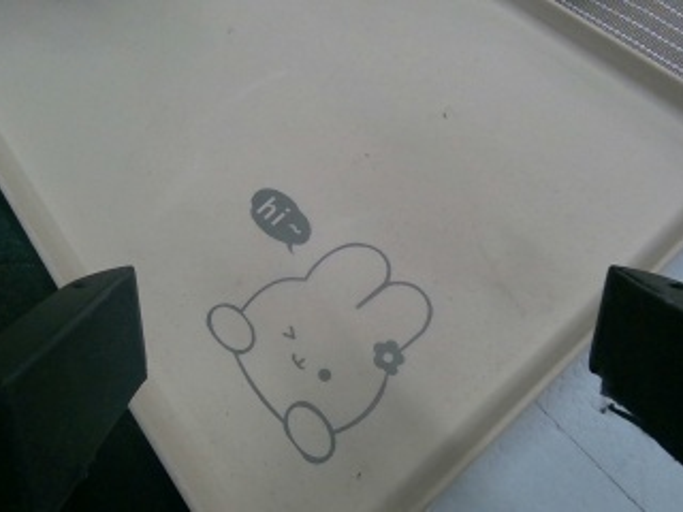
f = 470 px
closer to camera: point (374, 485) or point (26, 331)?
point (26, 331)

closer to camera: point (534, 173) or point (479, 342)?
point (479, 342)

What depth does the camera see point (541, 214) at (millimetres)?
197

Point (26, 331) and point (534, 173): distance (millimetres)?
197

